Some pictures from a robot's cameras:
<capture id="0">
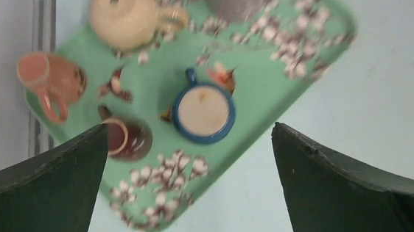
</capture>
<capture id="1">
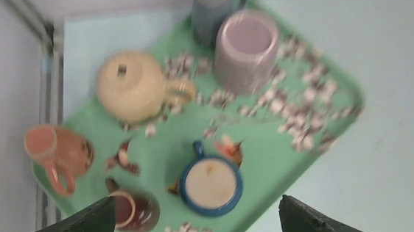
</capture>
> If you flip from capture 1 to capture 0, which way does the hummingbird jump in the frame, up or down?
Up.
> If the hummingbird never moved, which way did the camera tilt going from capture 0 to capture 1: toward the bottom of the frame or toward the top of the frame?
Toward the top of the frame.
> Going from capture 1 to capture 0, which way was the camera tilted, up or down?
Down.
